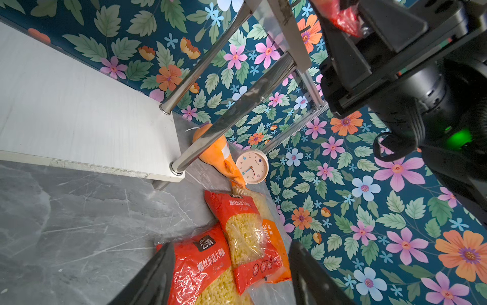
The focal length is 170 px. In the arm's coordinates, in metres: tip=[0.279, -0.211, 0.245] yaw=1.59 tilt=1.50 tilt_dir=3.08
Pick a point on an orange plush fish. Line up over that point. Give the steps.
Orange plush fish: at (218, 153)
Where the gripper would land: below the image
Gap right in the image: about 0.095 m
Gap up in the image: about 0.356 m
Image right, in the arm's axes = (cos(yaw), sin(yaw)) = (cos(1.59), sin(1.59)) = (-0.019, 1.000)
Image up, in the arm's axes = (-sin(yaw), cos(yaw)) = (-1.000, -0.019)
Move = gap right * image right + gap up * image up = 0.095 * (-0.019, 1.000) + 0.356 * (-1.000, -0.019) = (-0.358, 0.088) m
Target = tip + move = (0.279, -0.211) + (-0.358, 0.088) = (-0.079, -0.123) m
Distance to move = sqrt((-0.358)^2 + 0.088^2) = 0.369 m
Already lined up (within 0.02 m)? 0.369 >= 0.02, so no
